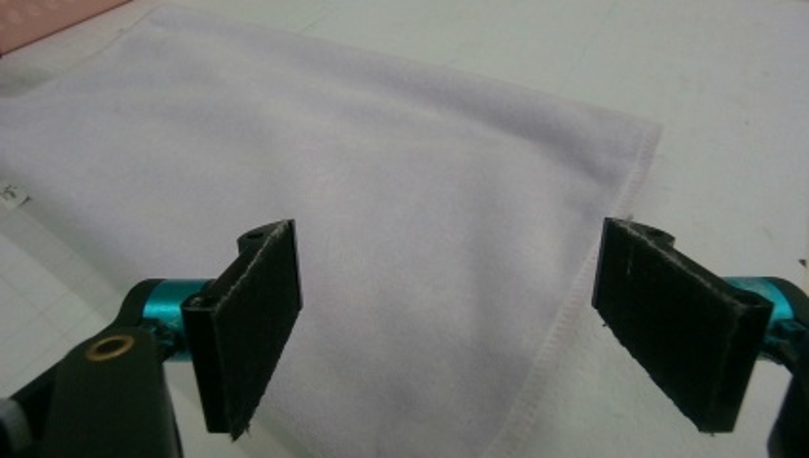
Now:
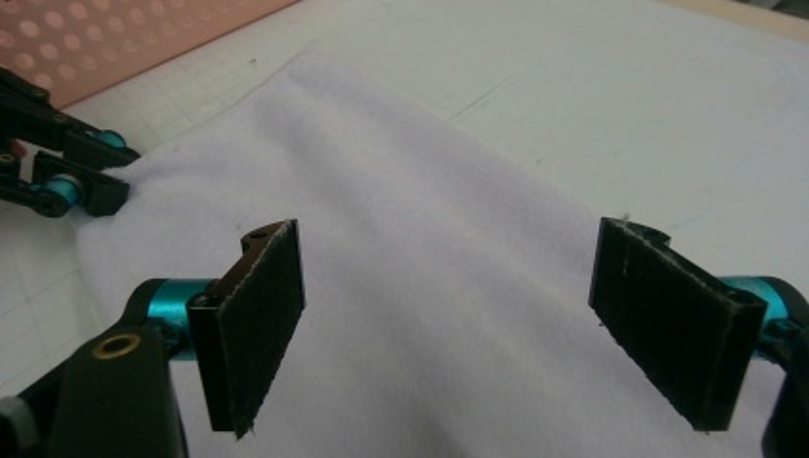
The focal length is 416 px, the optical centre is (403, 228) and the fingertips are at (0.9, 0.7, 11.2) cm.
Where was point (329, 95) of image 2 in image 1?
[186, 29]
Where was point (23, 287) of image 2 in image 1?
out of view
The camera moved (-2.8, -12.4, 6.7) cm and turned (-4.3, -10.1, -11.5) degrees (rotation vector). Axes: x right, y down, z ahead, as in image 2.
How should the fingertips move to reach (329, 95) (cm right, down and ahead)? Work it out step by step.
In image 1: (186, 29)
Lens distortion: small
Without the rotation = (186, 29) rotated by (4.3, 10.1, 11.5) degrees = (310, -28)
Shift in y = -28 - 95 = -123 px
Pixels from centre = -28 - 228 = -256 px
Depth = (focal length × move down - pixels from centre × move ahead) / shift = (416 × (-12.4) - (-256) × 6.7) / (-123) = (-5158.4 - (-1715.2)) / (-123) = -3443.2 / (-123) = 28.0 cm
Right of the camera = (x - centre x) × depth / focal length = (329 - 403) × 28.0 / 416 = -5.0 cm
Down from the camera = (y - centre y) × depth / focal length = (95 - 228) × 28.0 / 416 = -9.0 cm
Offset = (right, down, depth) - fingertips = (-5.0, -9.0, 28.0) - (0.9, 0.7, 11.2) = (-5.9, -9.7, 16.8) cm
Between the fingers? no
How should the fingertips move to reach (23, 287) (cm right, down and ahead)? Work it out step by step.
In image 1: out of view, so can't triangulate
Estimated depth ≈ 20.4 cm
Right of the camera ≈ -18.8 cm
Down from the camera ≈ 2.9 cm
Offset = (right, down, depth) - fingertips = (-18.8, 2.9, 20.4) - (0.9, 0.7, 11.2) = (-19.7, 2.2, 9.2) cm
Between the fingers? no
